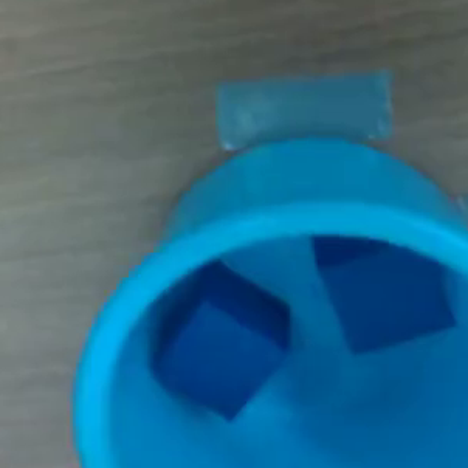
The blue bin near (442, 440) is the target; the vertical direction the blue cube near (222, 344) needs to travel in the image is down.
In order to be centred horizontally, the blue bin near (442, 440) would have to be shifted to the left.
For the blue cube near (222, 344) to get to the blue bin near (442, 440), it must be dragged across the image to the right.
